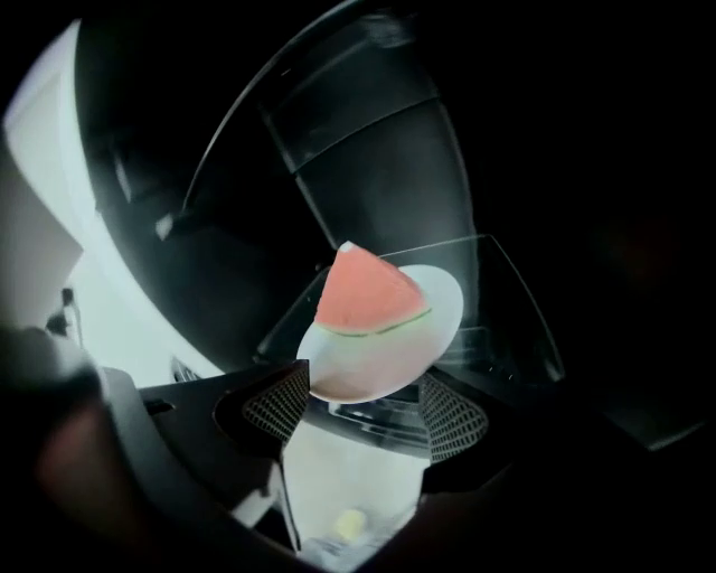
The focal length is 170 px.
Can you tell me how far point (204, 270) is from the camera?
0.143 metres

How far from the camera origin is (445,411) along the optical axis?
0.207 feet

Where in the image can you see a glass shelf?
(508, 331)

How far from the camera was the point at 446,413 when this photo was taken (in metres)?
0.062

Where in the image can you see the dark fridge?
(335, 147)

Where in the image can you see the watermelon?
(367, 297)
